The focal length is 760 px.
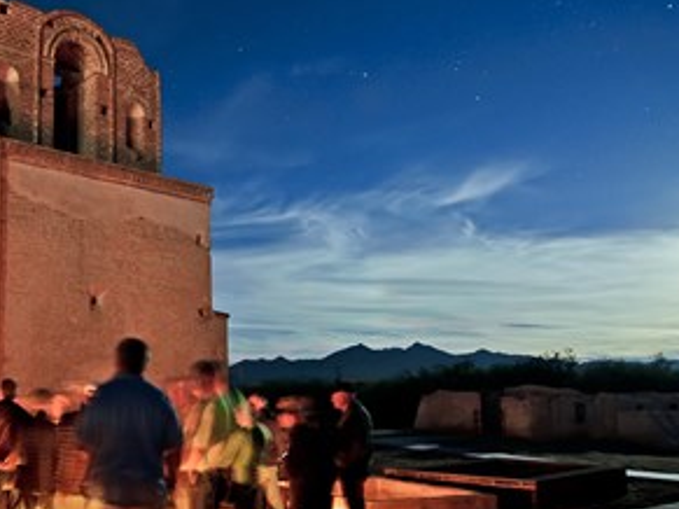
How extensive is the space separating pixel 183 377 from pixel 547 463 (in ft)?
26.0

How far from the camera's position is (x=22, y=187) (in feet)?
52.3

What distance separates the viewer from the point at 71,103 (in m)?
19.6

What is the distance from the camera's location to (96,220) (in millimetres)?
17413

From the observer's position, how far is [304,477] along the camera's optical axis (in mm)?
6505

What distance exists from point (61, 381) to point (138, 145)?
688 cm

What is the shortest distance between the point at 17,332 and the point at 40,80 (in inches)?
251

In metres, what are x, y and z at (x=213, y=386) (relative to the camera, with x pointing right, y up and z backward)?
(-1.02, -1.07, -6.12)

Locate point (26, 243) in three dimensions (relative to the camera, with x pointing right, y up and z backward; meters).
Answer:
(-6.81, 0.23, -15.78)

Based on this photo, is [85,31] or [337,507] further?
[85,31]

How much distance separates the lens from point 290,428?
263 inches

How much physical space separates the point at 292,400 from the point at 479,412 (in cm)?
2494

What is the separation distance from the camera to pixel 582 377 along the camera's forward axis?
45377mm

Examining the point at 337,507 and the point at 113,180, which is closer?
the point at 337,507

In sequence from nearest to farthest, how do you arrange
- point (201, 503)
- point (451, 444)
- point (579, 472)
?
point (201, 503) < point (579, 472) < point (451, 444)

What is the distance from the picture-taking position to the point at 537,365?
4820 cm

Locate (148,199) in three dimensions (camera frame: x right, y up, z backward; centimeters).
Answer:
(-481, 139, -1879)

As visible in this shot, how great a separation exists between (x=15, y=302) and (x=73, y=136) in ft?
20.0

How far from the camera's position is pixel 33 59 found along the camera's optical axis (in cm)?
1756

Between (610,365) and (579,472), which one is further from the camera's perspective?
(610,365)

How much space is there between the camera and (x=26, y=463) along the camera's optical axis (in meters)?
6.44

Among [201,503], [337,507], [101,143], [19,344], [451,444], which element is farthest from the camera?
[451,444]

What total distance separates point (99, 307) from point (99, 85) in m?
6.02
